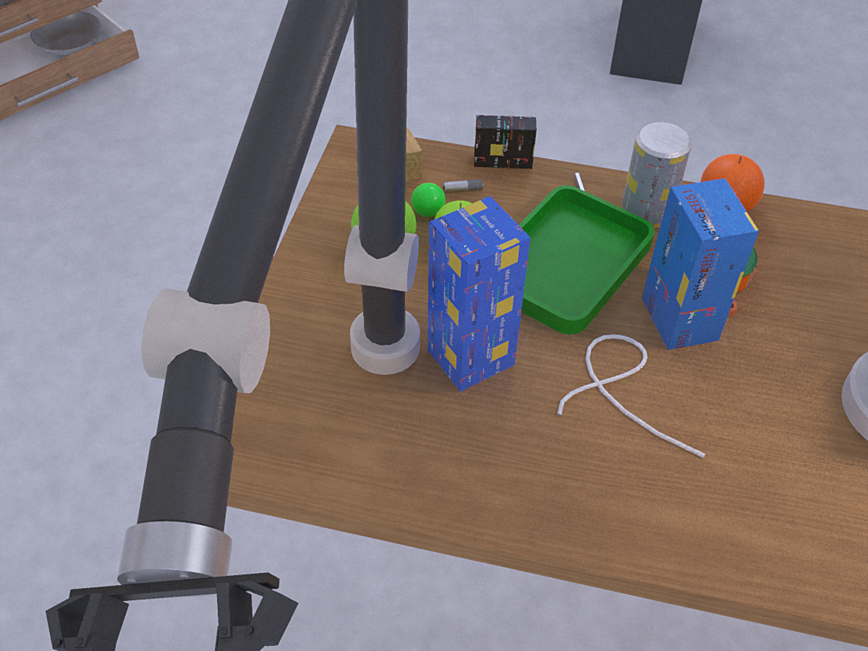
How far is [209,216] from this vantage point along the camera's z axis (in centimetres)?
230.7

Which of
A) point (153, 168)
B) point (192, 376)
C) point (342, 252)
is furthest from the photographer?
point (153, 168)

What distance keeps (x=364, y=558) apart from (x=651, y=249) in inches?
32.63

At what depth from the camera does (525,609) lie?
5.546ft

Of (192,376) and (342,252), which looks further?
(342,252)

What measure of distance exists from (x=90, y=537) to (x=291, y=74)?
1346mm

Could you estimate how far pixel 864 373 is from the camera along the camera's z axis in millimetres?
1055

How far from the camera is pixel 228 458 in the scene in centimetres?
59.0

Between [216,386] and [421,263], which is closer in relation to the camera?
[216,386]

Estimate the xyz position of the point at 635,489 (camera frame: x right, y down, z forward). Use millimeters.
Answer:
(204, 166, 999)

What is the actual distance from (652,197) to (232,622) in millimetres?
834

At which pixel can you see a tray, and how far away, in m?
(579, 257), 1.207 m

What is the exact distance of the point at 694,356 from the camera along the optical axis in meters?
1.11

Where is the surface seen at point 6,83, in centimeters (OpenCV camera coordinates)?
(-106.6, -60.3, 246.1)

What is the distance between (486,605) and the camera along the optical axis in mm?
1694

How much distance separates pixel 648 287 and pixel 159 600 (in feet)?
3.42

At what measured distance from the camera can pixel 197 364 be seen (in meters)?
0.60

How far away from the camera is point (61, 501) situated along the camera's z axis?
1.81 metres
